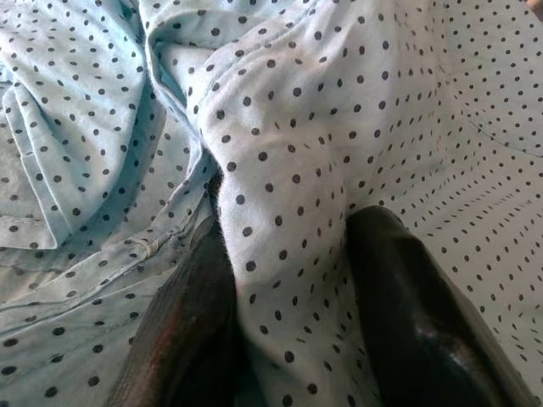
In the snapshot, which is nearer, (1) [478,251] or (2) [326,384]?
(2) [326,384]

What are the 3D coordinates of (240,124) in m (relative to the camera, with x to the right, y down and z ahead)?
(-0.007, -0.017, 0.076)

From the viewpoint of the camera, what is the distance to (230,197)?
0.217 ft

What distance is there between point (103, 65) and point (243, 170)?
2.81 inches

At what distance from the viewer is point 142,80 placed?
110 mm

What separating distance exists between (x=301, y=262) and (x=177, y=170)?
0.047m

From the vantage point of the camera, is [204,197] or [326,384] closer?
[326,384]

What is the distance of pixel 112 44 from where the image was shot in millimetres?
104

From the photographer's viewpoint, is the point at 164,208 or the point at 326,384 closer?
the point at 326,384

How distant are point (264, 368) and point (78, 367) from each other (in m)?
0.038

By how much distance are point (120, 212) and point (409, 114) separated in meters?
0.089

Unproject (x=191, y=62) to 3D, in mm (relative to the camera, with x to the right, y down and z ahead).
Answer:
(-21, -35, 88)

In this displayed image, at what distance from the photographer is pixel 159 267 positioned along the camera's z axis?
8.0cm

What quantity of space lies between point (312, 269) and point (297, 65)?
1.90 inches

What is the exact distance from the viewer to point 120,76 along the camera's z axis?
0.110 meters

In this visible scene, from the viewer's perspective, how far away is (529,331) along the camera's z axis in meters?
0.098

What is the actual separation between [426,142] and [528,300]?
0.188ft

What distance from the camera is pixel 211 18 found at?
0.298 ft

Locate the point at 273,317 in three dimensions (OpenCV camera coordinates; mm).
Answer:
(0, 24, 69)

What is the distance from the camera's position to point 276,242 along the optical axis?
65 mm

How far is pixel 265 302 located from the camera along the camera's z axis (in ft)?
0.220
